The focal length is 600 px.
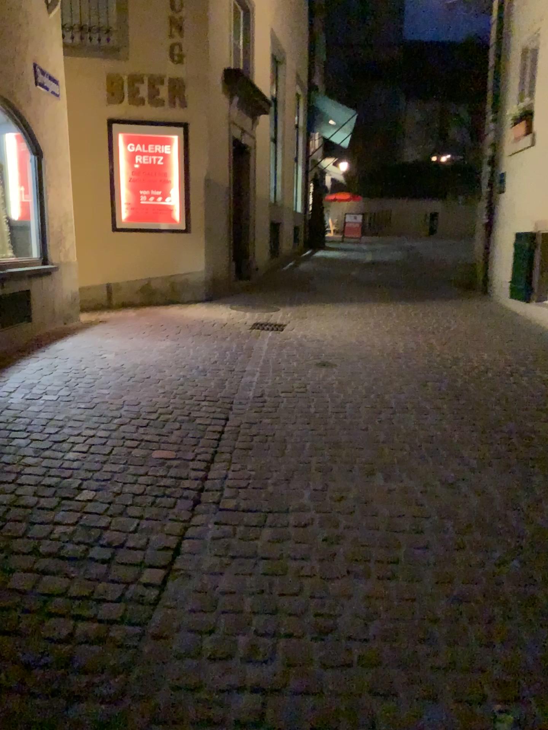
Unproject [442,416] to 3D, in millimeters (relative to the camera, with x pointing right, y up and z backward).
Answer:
(1081, -379, -3854)

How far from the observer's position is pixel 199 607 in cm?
202

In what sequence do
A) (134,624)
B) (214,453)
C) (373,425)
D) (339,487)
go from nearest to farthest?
(134,624), (339,487), (214,453), (373,425)

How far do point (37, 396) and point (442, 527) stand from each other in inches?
107

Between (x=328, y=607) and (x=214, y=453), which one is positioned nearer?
(x=328, y=607)

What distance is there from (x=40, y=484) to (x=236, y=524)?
37.3 inches

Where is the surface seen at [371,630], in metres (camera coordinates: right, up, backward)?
(0.31, -0.86, -1.90)

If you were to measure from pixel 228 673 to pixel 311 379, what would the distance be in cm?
309

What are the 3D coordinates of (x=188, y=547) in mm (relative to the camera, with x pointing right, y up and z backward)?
(-332, -749, -2373)

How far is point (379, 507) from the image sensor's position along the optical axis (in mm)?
2684

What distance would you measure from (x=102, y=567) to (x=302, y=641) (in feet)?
2.62

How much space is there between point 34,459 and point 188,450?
78 centimetres

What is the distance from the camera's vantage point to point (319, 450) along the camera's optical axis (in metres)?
3.34

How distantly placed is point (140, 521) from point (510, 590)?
145 cm

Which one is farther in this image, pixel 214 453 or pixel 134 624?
pixel 214 453

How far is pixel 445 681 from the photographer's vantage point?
169cm

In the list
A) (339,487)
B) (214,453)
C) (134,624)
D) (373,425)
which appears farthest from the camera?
(373,425)

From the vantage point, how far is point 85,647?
1813mm

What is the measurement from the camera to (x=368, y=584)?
214 centimetres

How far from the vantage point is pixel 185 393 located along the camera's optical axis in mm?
4203

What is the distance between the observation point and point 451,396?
4242mm

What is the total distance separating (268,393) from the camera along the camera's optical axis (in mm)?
4328
